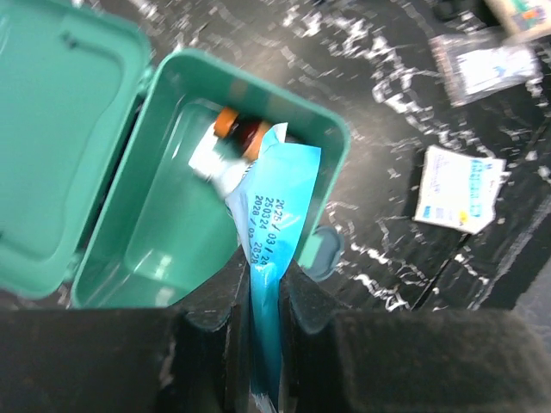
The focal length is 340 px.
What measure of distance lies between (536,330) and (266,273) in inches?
21.39

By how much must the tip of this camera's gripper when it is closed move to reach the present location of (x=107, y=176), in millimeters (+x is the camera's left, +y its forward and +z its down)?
(119, 101, -43)

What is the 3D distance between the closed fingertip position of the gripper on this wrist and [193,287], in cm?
25.5

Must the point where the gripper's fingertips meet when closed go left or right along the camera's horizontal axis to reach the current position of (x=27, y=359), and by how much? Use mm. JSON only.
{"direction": "left", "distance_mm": 21}

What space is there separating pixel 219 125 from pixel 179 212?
0.106m

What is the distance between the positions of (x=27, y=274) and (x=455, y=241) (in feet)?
1.525

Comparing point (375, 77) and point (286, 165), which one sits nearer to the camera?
point (286, 165)

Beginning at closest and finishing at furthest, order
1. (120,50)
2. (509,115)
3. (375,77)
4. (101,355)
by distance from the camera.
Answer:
(101,355) < (120,50) < (375,77) < (509,115)

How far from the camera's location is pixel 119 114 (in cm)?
26.0

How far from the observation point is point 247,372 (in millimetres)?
93

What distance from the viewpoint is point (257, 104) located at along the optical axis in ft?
0.991

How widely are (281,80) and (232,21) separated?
0.267 ft

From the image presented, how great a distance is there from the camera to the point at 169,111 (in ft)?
1.056

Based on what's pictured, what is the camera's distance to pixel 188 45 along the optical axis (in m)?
0.360

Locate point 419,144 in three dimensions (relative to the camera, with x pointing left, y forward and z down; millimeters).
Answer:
(-185, 414, -79)

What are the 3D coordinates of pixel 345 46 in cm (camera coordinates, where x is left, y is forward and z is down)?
(-8.9, 38.8, -18.8)

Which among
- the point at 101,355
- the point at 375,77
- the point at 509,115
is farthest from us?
the point at 509,115

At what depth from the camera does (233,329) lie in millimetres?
64

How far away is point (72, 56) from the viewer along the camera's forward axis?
10.37 inches

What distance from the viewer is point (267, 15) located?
0.371 meters

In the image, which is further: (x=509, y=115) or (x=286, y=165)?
(x=509, y=115)

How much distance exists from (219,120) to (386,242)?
248mm

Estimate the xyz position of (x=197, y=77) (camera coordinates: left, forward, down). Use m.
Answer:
(0.062, 0.290, -0.113)

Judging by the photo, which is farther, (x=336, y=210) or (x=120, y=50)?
(x=336, y=210)

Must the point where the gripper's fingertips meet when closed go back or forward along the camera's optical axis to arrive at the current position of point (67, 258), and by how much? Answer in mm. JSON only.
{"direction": "forward", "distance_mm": 98}

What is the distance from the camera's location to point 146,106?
9.48 inches

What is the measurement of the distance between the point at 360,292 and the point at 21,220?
1.186 feet
